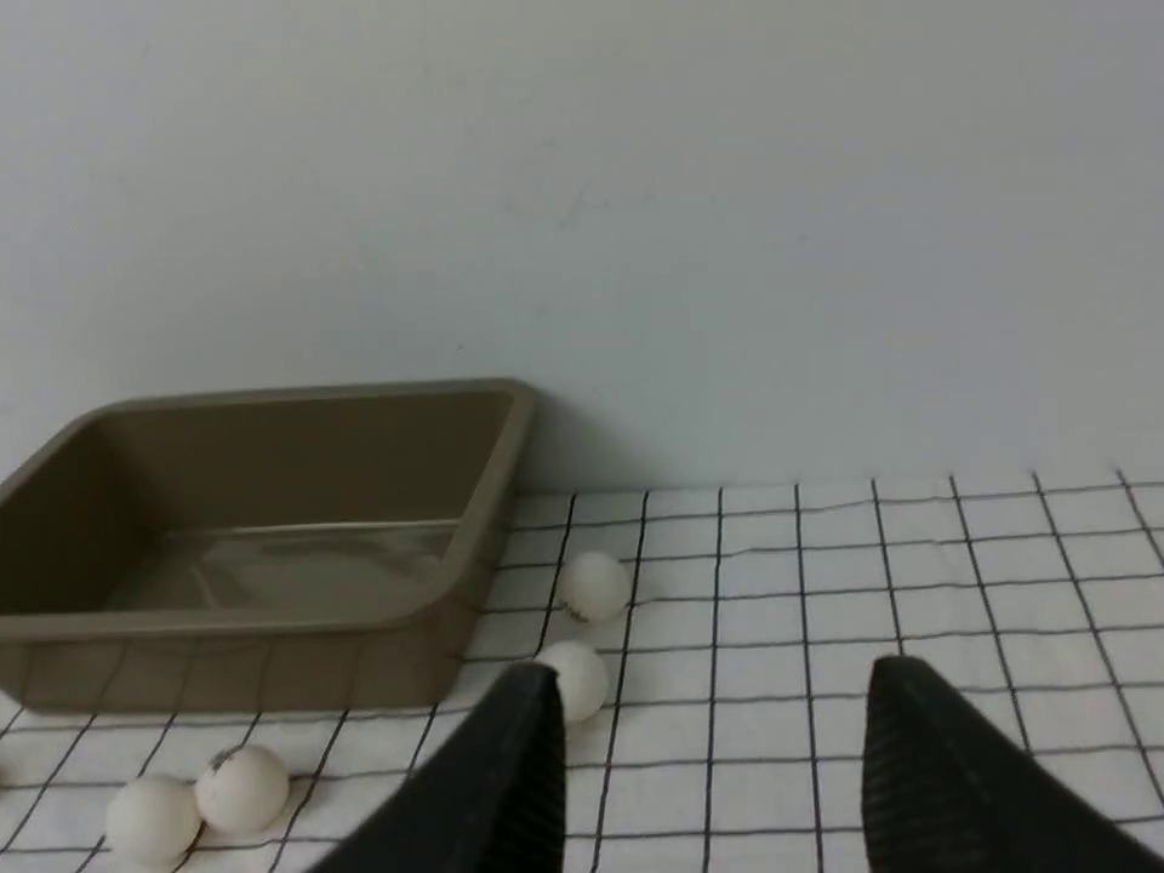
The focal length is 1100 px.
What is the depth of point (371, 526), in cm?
72.1
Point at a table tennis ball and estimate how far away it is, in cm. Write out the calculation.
Position in the image: (582, 692)
Edges: (560, 641), (594, 714)
Size in the image = √((594 - 560)² + (714 - 641)²) = 81 px
True size ≈ 3.9 cm
Depth = focal length · true size / size in the image = 1100 · 3.9 / 81 = 53.0 cm
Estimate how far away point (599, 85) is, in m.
0.588
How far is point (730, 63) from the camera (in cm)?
57.5
